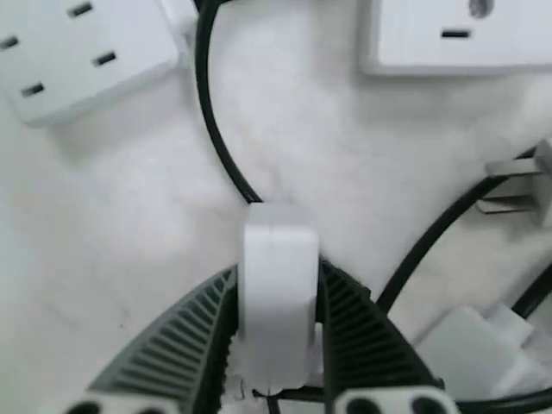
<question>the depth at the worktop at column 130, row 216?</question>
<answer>Somewhere near 0.116 metres.</answer>
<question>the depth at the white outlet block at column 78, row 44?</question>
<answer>Somewhere near 0.096 metres.</answer>
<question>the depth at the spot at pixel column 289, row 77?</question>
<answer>Somewhere near 0.100 metres.</answer>
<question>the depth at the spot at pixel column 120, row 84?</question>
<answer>Somewhere near 0.100 metres.</answer>
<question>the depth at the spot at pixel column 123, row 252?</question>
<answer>Somewhere near 0.121 metres.</answer>
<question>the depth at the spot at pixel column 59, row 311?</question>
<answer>Somewhere near 0.131 metres.</answer>
